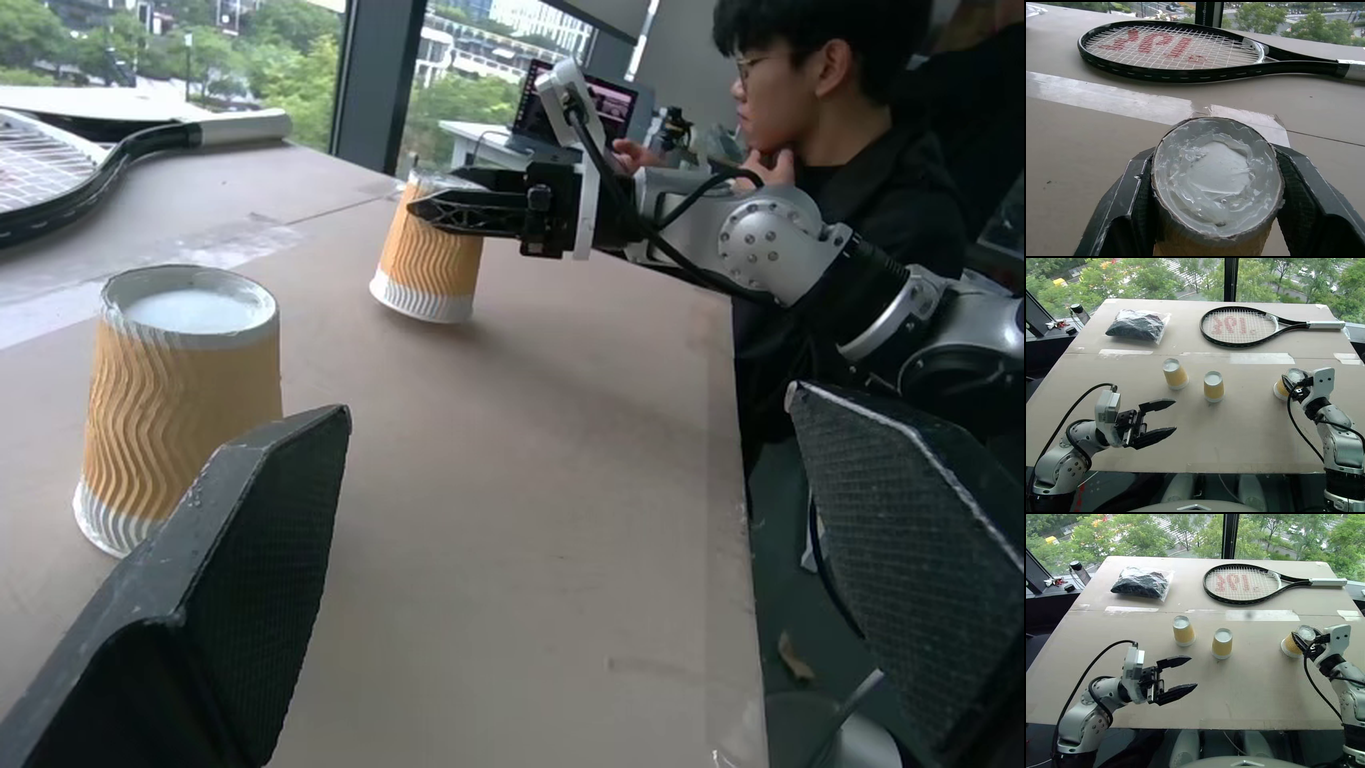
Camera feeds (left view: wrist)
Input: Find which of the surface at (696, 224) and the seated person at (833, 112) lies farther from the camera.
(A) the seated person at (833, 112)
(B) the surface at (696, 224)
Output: A
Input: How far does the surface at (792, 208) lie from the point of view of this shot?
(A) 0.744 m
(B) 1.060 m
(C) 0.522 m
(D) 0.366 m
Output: D
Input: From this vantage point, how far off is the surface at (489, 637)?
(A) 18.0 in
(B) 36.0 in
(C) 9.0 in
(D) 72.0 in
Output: C
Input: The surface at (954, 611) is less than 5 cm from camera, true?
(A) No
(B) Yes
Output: A
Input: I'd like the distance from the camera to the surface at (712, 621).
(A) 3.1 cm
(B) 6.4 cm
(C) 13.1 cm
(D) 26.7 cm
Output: D
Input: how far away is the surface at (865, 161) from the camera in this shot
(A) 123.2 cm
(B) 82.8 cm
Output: B
